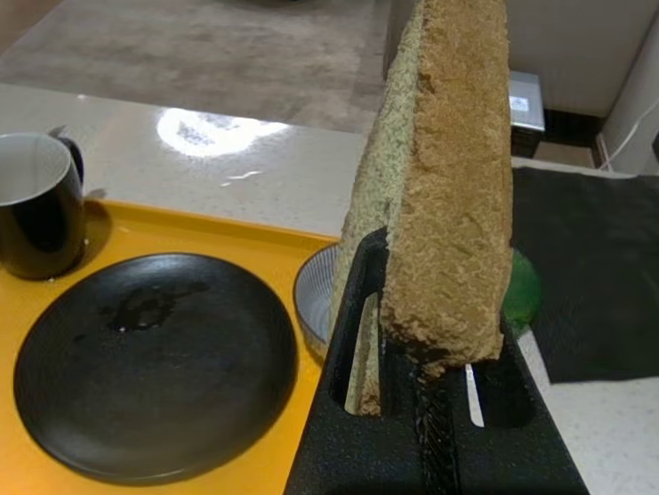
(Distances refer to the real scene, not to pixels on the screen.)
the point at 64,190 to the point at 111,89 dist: 1.987 metres
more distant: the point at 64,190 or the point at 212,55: The point at 212,55
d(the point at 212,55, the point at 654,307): 2.311 metres
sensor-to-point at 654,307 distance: 0.516 metres
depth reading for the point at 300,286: 0.438 metres
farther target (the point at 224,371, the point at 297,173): The point at 297,173
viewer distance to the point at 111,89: 2.258 metres
